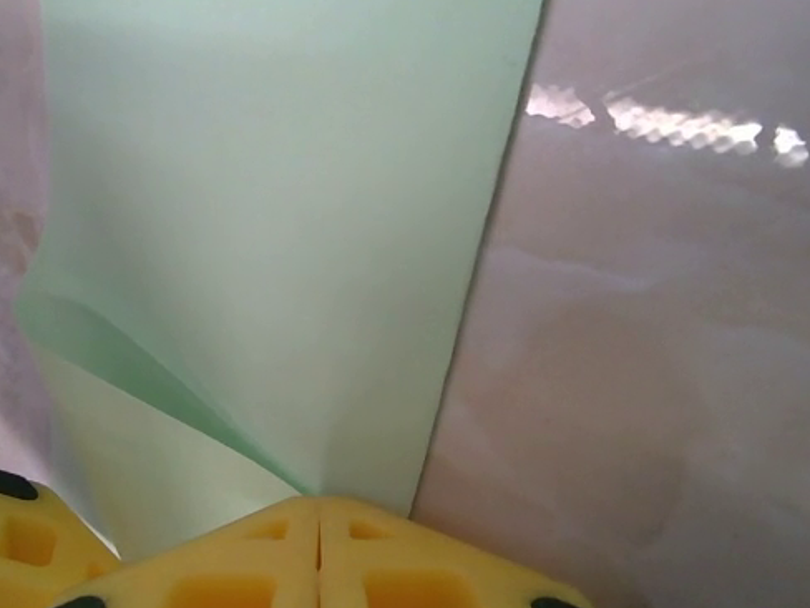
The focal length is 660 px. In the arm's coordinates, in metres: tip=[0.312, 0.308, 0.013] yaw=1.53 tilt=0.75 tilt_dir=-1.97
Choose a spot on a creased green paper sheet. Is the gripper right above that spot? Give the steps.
Creased green paper sheet: at (287, 58)
Where the gripper would land: (336, 519)
Offset right in the image ≈ -0.006 m
Offset up in the image ≈ 0.065 m
Image right, in the arm's axes = (cos(yaw), sin(yaw)) = (cos(1.53), sin(1.53)) = (0.041, 0.999)
Image up, in the arm's axes = (-sin(yaw), cos(yaw)) = (-0.999, 0.041)
Move = offset right · image right + offset up · image up = -0.006 · (0.041, 0.999) + 0.065 · (-0.999, 0.041) = (-0.065, -0.003) m
New position = tip + move = (0.312, 0.308) + (-0.065, -0.003) = (0.247, 0.305) m
Distance to move = √((-0.065)² + (-0.003)²) = 0.065 m
Lined up (within 0.02 m)? 0.065 ≥ 0.02, so no
